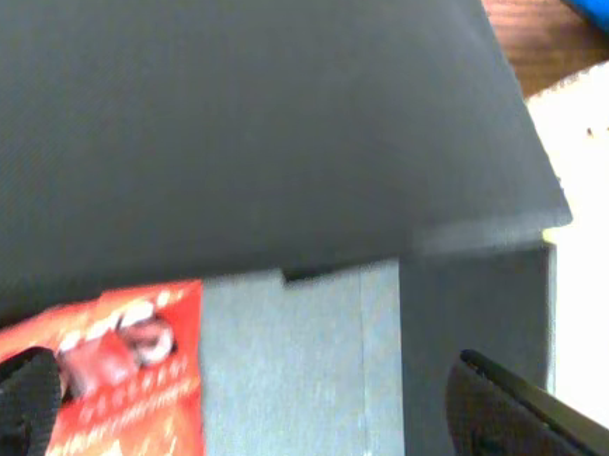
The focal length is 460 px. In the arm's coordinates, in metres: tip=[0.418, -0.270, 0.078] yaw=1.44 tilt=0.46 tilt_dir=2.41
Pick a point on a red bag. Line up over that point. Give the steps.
Red bag: pixel (122, 338)
Going straight down, the gripper lands at: (197, 298)
Gap right in the picture ~ -0.024 m
Gap up in the picture ~ -0.008 m
Picture right, in the arm's axes = (cos(yaw), sin(yaw)) = (cos(1.44), sin(1.44)) = (0.130, 0.991)
Picture up, in the arm's axes = (-sin(yaw), cos(yaw)) = (-0.991, 0.130)
Move = gap right * picture right + gap up * picture up = -0.024 * (0.130, 0.991) + (-0.008) * (-0.991, 0.130) = (0.005, -0.025) m
Goal = tip + move = (0.418, -0.270) + (0.005, -0.025) = (0.423, -0.295) m
Distance to move = sqrt(0.005**2 + (-0.025)**2) = 0.025 m
Lined up before the move (within 0.02 m)? 0.025 >= 0.02, so no
